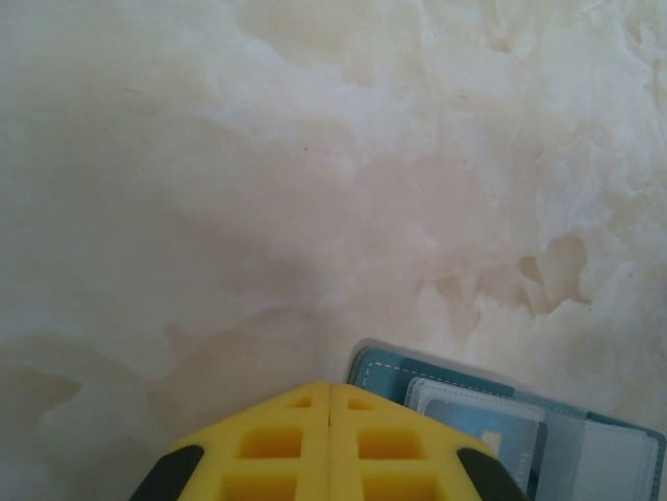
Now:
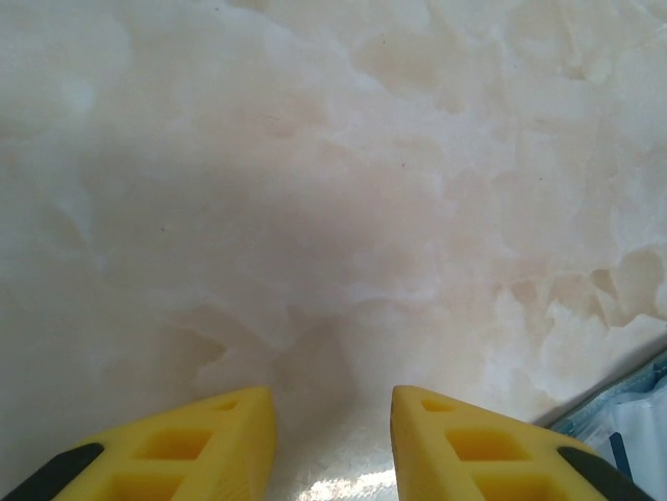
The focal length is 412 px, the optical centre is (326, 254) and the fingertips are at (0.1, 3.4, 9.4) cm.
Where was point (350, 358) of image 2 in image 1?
[247, 378]
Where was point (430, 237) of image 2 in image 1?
[341, 232]
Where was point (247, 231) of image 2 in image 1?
[103, 237]
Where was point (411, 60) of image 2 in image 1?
[313, 22]
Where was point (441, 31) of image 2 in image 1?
out of view
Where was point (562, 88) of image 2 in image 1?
[486, 60]
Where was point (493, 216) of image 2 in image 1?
[413, 205]
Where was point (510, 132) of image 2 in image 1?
[430, 109]
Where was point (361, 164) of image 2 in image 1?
[252, 149]
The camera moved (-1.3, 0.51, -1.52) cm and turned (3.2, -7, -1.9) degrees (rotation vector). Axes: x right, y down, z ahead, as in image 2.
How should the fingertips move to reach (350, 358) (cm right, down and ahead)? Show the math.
Same point in image 1: (247, 378)
Lens distortion: small
Corrected for the turn = (247, 378) rotated by (-3.2, 7, 1.9) degrees = (293, 399)
Disparity in x = 293 - 350 = -57 px
Pixels from centre = 293 - 326 = -33 px
Depth = (focal length * move right - pixels from centre * move ahead) / disparity = (412 * (-1.3) - (-33) * (-1.52)) / (-57) = (-535.6 - 50.16) / (-57) = -585.76 / (-57) = 10.3 cm
Right of the camera = (x - centre x) * depth / focal length = (350 - 326) * 10.3 / 412 = 0.6 cm
Down from the camera = (y - centre y) * depth / focal length = (358 - 254) * 10.3 / 412 = 2.6 cm
Offset = (right, down, depth) - fingertips = (0.6, 2.6, 10.3) - (0.1, 3.4, 9.4) = (0.5, -0.8, 0.9) cm
Between the fingers? maybe
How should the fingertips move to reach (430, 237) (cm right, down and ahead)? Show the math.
Same point in image 1: (341, 232)
Lens distortion: small
Corrected for the turn = (341, 232) rotated by (-3.2, 7, 1.9) degrees = (392, 256)
Disparity in x = 392 - 430 = -38 px
Pixels from centre = 392 - 326 = 66 px
Depth = (focal length * move right - pixels from centre * move ahead) / disparity = (412 * (-1.3) - 66 * (-1.52)) / (-38) = (-535.6 - (-100.32)) / (-38) = -435.28 / (-38) = 11.5 cm
Right of the camera = (x - centre x) * depth / focal length = (430 - 326) * 11.5 / 412 = 2.9 cm
Down from the camera = (y - centre y) * depth / focal length = (237 - 254) * 11.5 / 412 = -0.5 cm
Offset = (right, down, depth) - fingertips = (2.9, -0.5, 11.5) - (0.1, 3.4, 9.4) = (2.8, -3.9, 2.1) cm
Between the fingers? no
